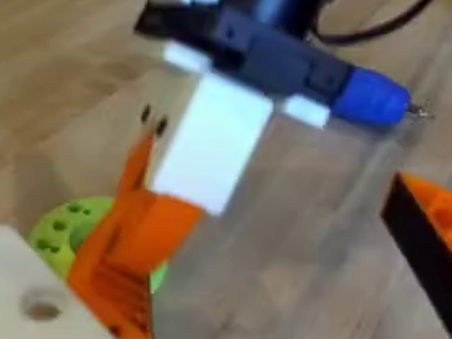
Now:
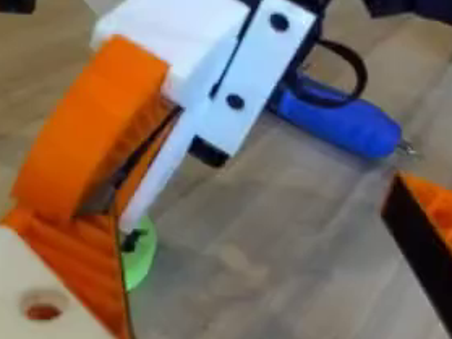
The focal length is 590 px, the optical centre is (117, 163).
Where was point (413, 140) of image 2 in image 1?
[425, 100]
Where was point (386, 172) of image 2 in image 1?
[400, 139]
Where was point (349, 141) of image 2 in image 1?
[357, 114]
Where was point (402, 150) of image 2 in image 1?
[413, 113]
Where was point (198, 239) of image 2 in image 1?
[212, 236]
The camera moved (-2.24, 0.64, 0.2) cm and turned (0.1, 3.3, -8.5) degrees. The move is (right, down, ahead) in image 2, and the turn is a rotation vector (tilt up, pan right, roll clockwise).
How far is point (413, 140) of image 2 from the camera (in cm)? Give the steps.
Match in image 1: (425, 100)
Lens distortion: small
With the camera's turn undone = (425, 100) rotated by (-0.1, -3.3, 8.5) degrees = (389, 145)
Shift in x = 389 - 413 = -24 px
Pixels from centre = 389 - 117 = 272 px
Depth = (focal length * move right - pixels from centre * move ahead) / shift = (590 * (-2.24) - 272 * 0.2) / (-24) = (-1321.6 - 54.4) / (-24) = -1376 / (-24) = 57.3 cm
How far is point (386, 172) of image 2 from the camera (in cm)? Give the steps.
Match in image 1: (400, 139)
Lens distortion: small
With the camera's turn undone = (400, 139) rotated by (-0.1, -3.3, 8.5) degrees = (360, 179)
Shift in x = 360 - 386 = -26 px
Pixels from centre = 360 - 117 = 243 px
Depth = (focal length * move right - pixels from centre * move ahead) / shift = (590 * (-2.24) - 243 * 0.2) / (-26) = (-1321.6 - 48.6) / (-26) = -1370.2 / (-26) = 52.7 cm
